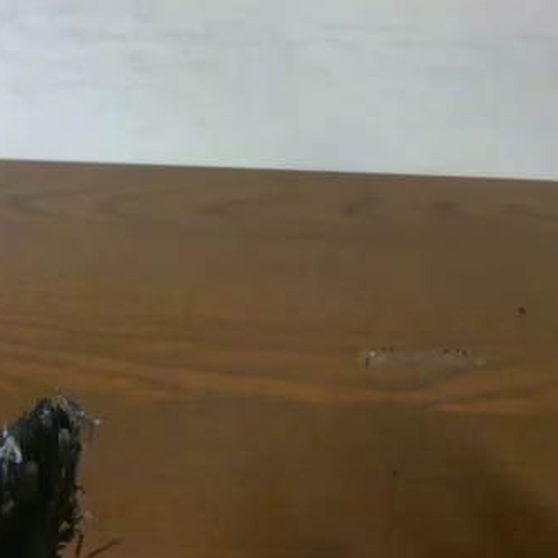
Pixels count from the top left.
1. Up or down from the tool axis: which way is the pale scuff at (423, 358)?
down
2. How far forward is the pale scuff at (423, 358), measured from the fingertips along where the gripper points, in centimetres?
22.7
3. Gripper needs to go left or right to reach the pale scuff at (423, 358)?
right
